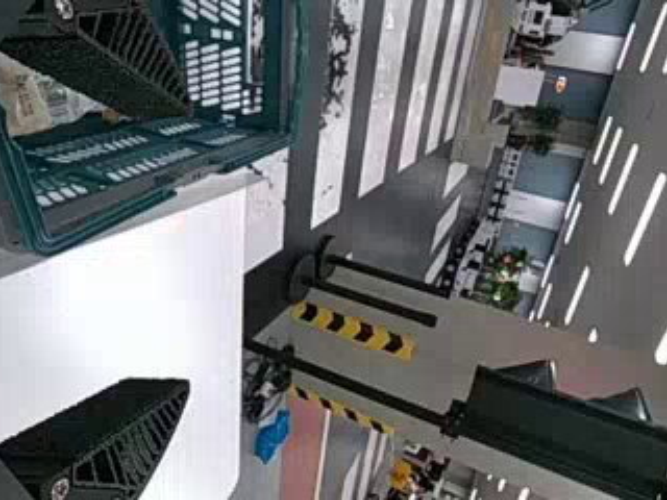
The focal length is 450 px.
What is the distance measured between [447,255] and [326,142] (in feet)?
23.81

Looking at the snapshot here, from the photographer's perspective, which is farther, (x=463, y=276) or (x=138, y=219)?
(x=463, y=276)

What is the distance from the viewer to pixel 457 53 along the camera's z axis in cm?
497.2

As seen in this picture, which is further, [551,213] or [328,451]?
[551,213]

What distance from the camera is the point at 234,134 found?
47.8cm

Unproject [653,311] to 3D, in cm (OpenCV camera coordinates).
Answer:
(322.6, 62.1, 434.2)

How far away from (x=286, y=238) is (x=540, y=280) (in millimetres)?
13419

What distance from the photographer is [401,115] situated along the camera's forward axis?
377.5cm

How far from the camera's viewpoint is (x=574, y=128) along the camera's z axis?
13542mm

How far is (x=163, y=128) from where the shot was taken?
482 millimetres

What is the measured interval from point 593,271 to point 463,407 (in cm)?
713.0

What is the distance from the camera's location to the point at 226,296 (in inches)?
29.62

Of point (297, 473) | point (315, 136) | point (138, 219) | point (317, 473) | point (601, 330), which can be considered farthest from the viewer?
point (601, 330)

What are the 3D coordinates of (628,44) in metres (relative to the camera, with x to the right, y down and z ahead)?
(7.929, -5.539, 11.564)

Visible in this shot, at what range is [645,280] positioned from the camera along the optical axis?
4.86 meters

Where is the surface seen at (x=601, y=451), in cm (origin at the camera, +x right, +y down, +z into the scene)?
(98.4, 74.1, 159.5)

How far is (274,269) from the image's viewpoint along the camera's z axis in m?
2.54

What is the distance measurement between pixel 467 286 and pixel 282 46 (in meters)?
9.87

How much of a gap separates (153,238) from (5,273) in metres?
0.20

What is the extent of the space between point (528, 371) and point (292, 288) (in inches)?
56.01

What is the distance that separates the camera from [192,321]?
685 mm

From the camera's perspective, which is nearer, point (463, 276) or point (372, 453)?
point (372, 453)

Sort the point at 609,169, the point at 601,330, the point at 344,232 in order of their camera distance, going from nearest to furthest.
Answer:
the point at 344,232, the point at 601,330, the point at 609,169
